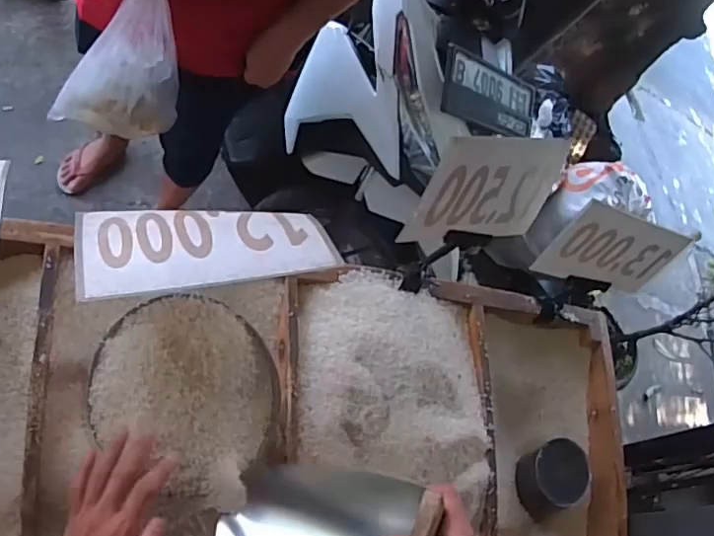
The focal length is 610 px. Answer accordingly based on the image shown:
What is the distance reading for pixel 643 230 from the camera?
30.26 inches

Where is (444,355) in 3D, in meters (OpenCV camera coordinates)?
(0.117, 0.111, 0.791)

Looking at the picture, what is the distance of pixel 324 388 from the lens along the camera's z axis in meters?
0.711

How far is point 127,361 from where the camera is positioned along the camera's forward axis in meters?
0.518

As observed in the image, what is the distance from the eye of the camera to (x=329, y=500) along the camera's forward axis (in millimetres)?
480

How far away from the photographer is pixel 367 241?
4.746 ft

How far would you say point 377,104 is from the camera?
111.8 centimetres

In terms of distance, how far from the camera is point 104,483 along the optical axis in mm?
434

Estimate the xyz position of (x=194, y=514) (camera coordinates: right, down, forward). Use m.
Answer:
(-0.143, 0.226, 0.509)

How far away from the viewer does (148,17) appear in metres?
0.759

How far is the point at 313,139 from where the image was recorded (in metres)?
1.283
